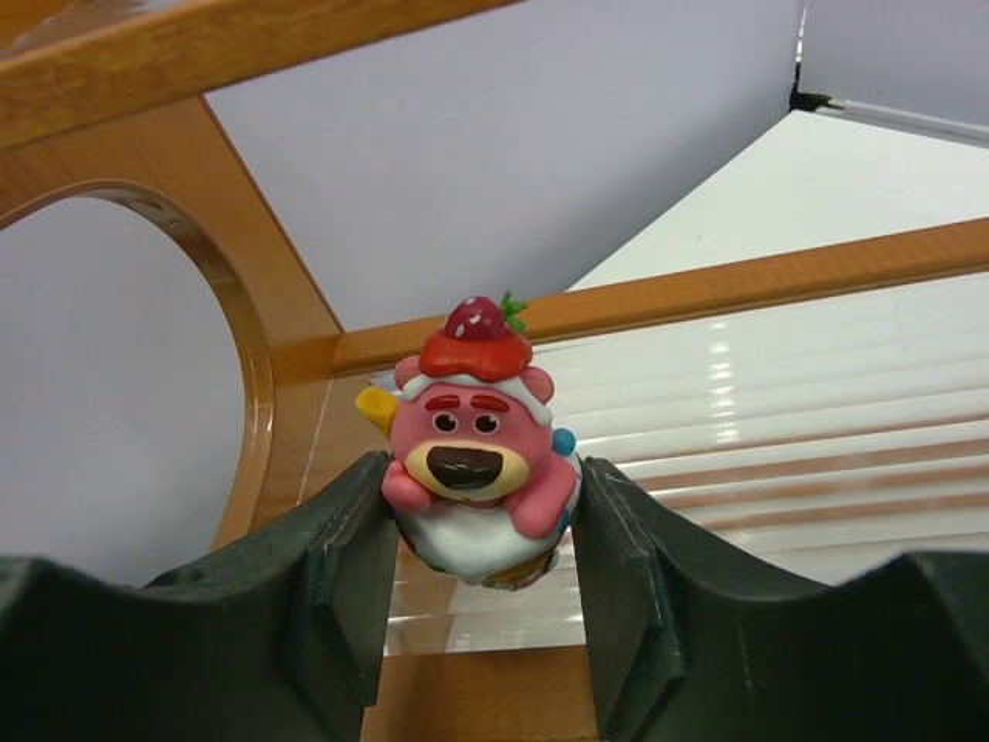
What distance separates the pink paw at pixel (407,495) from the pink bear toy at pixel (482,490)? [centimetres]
1.4 centimetres
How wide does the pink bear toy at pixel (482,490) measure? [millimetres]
32 millimetres
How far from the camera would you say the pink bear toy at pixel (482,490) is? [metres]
0.107 metres
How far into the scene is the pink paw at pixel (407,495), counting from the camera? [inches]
4.3 inches
